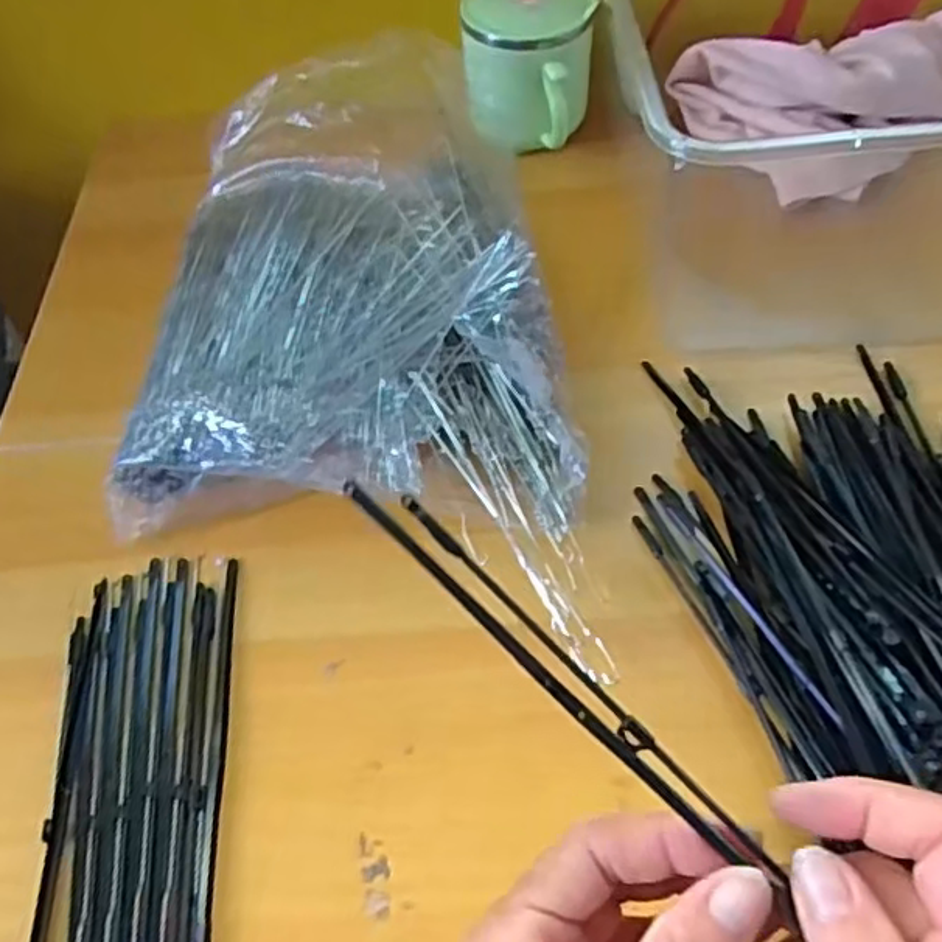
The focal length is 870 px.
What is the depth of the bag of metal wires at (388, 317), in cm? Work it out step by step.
Edges: (265, 79), (610, 682)
True size ≈ 34.3 cm
Size in the image = √((610 - 265)² + (682 - 79)²) = 695 px
Distance from the camera = focal length · true size / size in the image = 870 · 34.3 / 695 = 42.9 cm
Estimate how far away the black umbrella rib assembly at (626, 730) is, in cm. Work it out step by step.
Edges: (349, 481), (798, 924)
True size ≈ 17.3 cm
Size in the image = √((798 - 349)² + (924 - 481)²) = 631 px
Distance from the camera = focal length · true size / size in the image = 870 · 17.3 / 631 = 23.9 cm
